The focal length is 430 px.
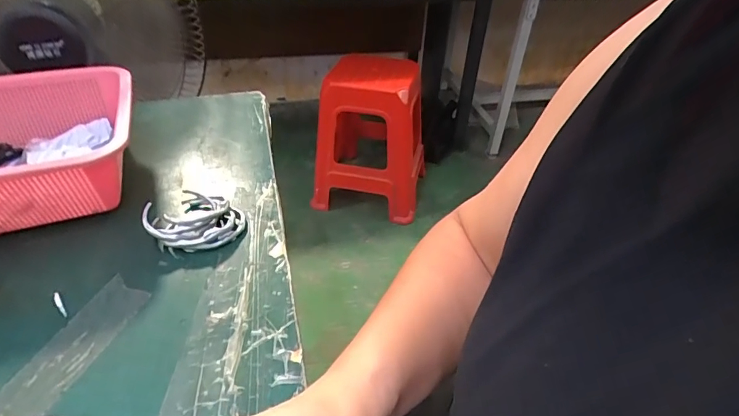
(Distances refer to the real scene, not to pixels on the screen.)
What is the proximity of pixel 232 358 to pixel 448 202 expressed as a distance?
1.500m

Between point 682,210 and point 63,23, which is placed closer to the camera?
point 682,210

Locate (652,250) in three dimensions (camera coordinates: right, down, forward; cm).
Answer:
(10.7, 1.6, 16.2)

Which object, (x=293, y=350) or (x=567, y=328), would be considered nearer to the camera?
(x=567, y=328)

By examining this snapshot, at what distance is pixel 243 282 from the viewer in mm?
362

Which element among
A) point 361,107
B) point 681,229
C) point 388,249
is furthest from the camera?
point 388,249

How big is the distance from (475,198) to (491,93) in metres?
2.025

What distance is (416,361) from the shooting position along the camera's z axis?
0.859 feet

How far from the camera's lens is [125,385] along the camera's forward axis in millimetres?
289

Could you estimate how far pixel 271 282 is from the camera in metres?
0.364

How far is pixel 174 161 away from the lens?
19.57 inches

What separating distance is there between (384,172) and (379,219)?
167mm

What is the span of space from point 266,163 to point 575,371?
0.397 m

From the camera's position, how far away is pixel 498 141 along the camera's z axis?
201.1 centimetres

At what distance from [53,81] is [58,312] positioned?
0.960 ft

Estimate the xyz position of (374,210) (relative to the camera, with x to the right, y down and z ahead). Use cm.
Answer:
(1.8, 1.0, 150.8)

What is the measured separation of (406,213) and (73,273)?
4.072 ft

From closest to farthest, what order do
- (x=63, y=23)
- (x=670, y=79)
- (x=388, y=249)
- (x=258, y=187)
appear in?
1. (x=670, y=79)
2. (x=258, y=187)
3. (x=63, y=23)
4. (x=388, y=249)

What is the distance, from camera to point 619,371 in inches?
6.13

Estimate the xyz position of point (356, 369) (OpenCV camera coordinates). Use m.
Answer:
(-0.007, 0.087, 0.233)

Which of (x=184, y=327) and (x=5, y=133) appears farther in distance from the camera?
(x=5, y=133)

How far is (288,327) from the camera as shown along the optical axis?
13.00 inches

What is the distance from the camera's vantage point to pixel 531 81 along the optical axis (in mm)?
2667
